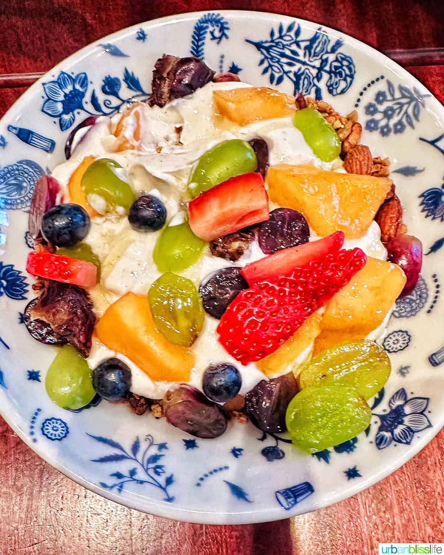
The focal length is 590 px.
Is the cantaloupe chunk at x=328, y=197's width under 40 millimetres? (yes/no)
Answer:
yes
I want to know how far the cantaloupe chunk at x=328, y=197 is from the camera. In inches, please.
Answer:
8 inches
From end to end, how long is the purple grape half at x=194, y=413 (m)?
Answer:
0.02 metres
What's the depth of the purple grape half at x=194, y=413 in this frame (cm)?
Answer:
20 centimetres
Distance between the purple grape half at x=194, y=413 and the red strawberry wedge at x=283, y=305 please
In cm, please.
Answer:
5 centimetres
